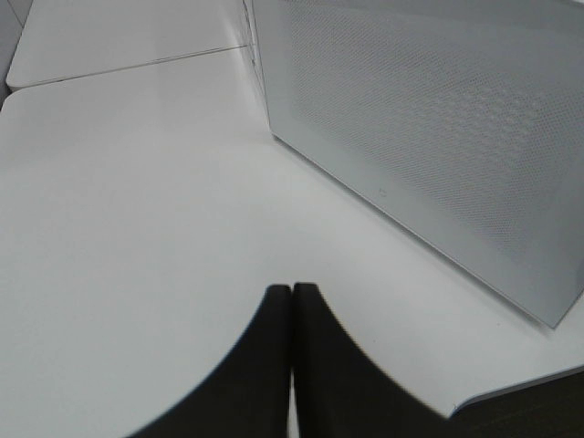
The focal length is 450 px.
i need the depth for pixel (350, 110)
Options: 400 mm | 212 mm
400 mm
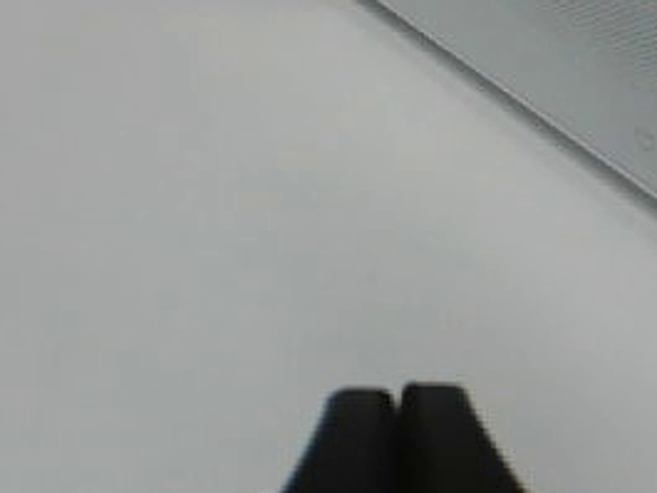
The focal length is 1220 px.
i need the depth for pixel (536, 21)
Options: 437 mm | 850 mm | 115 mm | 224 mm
437 mm
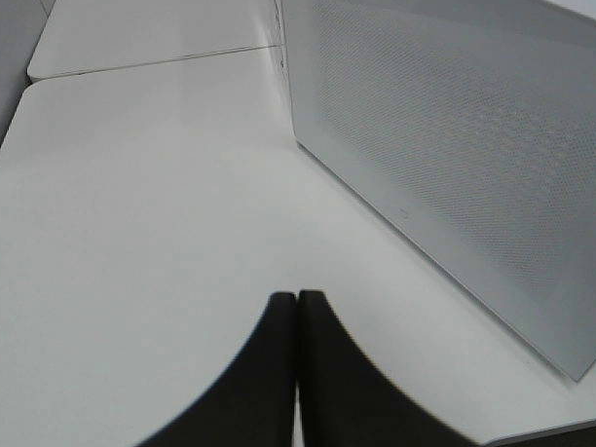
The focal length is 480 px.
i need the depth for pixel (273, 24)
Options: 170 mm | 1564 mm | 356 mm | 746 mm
746 mm
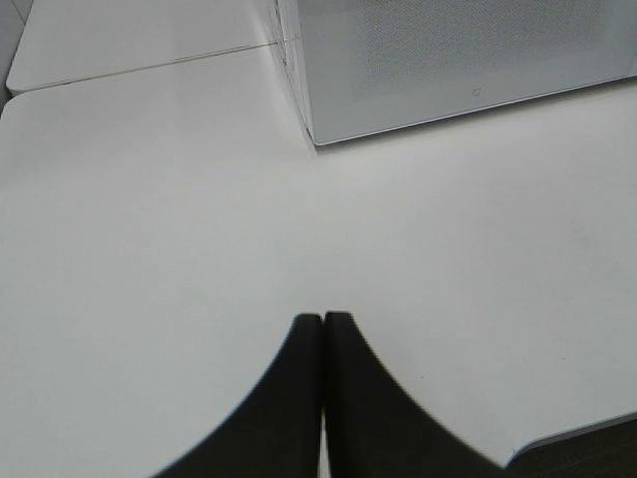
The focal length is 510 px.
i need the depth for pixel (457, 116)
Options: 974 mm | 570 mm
570 mm
